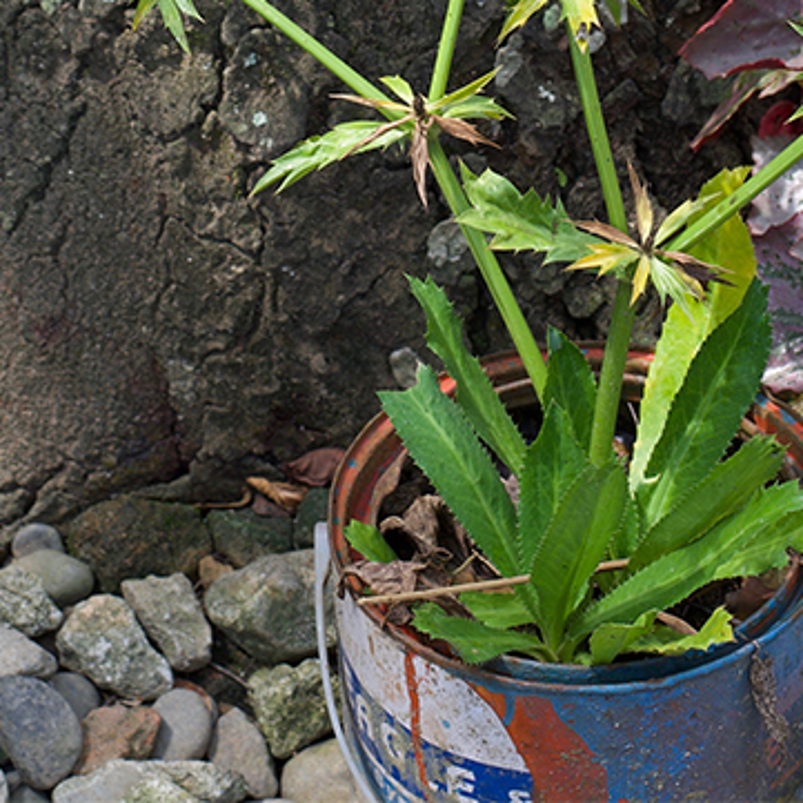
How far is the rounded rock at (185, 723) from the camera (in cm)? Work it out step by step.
Edge pixels: (184, 686), (184, 760)
Real size ≈ 2.4 cm
Size in pixels = 760 - 686 = 74 px
Focal length ≈ 4050 px
Distance from the camera = focal length · real size / size in pixels = 4050 · 2.4 / 74 = 131.4 cm
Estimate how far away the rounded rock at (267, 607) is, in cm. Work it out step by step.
Edge pixels: (267, 554), (267, 664)
Real size ≈ 3.7 cm
Size in pixels = 664 - 554 = 110 px
Distance from the camera = focal length · real size / size in pixels = 4050 · 3.7 / 110 = 136.2 cm
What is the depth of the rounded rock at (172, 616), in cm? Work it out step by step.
Edge pixels: (148, 576), (204, 666)
Real size ≈ 3.5 cm
Size in pixels = √((204 - 148)² + (666 - 576)²) = 106 px
Distance from the camera = focal length · real size / size in pixels = 4050 · 3.5 / 106 = 133.7 cm
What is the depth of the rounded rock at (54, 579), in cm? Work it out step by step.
Edge pixels: (30, 552), (86, 598)
Real size ≈ 2.4 cm
Size in pixels = √((86 - 30)² + (598 - 552)²) = 72 px
Distance from the camera = focal length · real size / size in pixels = 4050 · 2.4 / 72 = 135.0 cm
